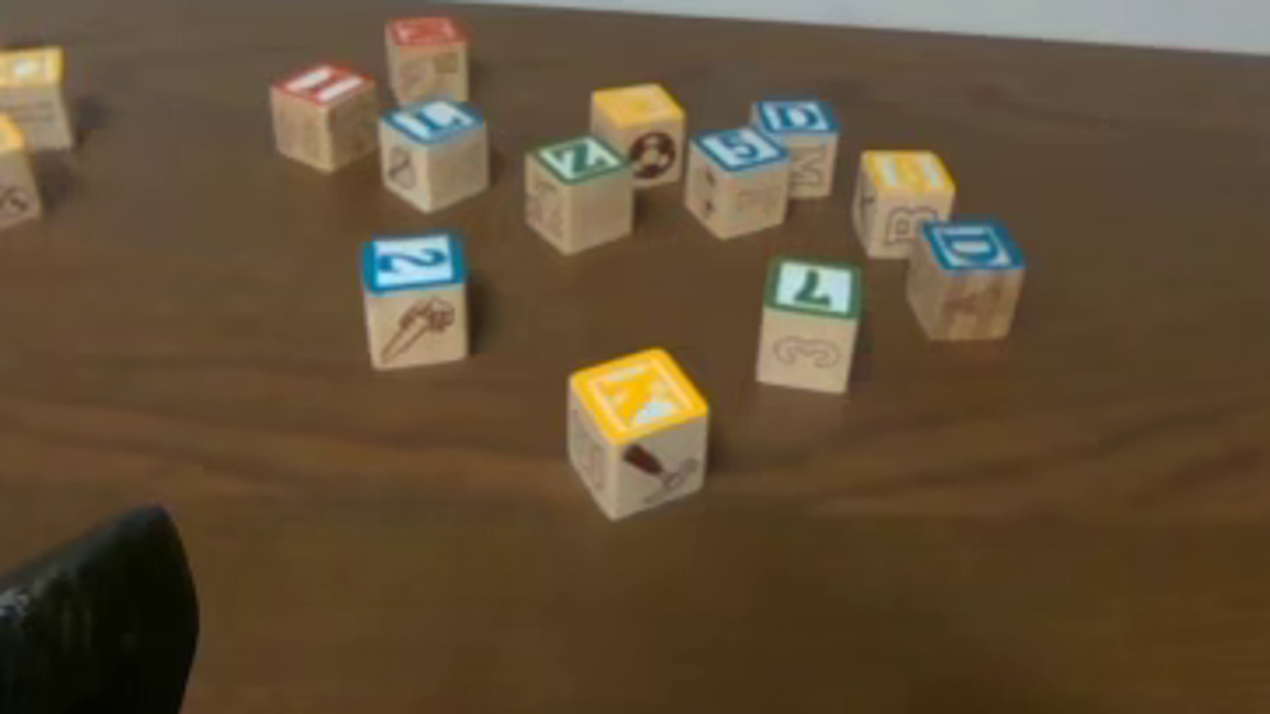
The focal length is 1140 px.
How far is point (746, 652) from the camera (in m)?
0.279
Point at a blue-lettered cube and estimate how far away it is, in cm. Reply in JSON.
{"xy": [432, 131], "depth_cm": 42.6}
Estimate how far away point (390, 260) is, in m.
0.354
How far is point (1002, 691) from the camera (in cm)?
27.7
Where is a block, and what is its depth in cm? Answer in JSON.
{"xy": [635, 404], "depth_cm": 30.8}
